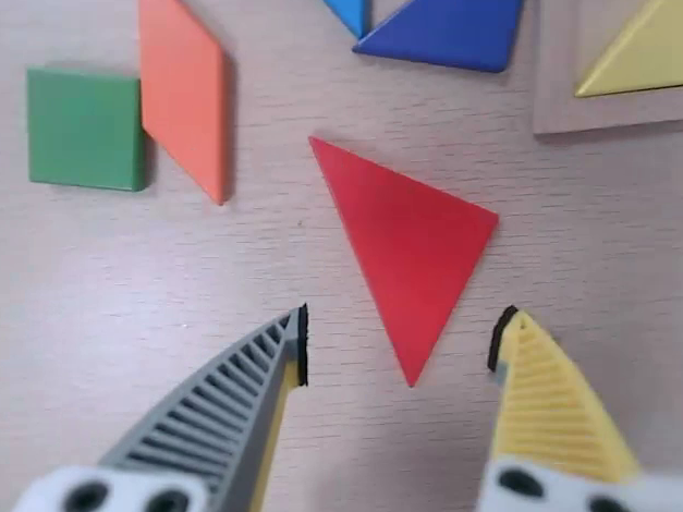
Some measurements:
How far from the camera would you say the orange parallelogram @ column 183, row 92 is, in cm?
15cm
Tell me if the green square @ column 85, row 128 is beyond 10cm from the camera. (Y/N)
Y
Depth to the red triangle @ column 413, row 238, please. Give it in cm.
17cm
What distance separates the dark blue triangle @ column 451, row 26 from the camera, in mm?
148mm
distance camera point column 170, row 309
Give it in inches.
7in
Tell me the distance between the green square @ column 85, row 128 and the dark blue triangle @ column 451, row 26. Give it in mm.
117mm
